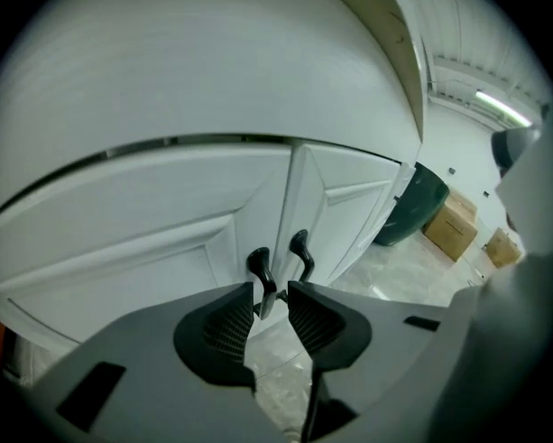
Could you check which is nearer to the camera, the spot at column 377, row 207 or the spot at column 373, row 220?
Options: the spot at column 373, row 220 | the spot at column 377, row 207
the spot at column 377, row 207
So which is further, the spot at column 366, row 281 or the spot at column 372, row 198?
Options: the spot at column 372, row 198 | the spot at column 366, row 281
the spot at column 366, row 281
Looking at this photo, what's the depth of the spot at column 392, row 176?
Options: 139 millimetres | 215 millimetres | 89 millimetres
215 millimetres
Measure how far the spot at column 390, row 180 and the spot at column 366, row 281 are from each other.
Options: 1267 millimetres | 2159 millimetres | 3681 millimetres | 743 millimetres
743 millimetres
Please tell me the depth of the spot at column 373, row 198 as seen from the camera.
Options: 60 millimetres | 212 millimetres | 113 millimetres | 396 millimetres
212 millimetres
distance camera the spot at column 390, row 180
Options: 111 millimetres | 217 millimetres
217 millimetres
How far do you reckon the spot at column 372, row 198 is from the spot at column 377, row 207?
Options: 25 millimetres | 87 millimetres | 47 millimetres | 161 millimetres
87 millimetres
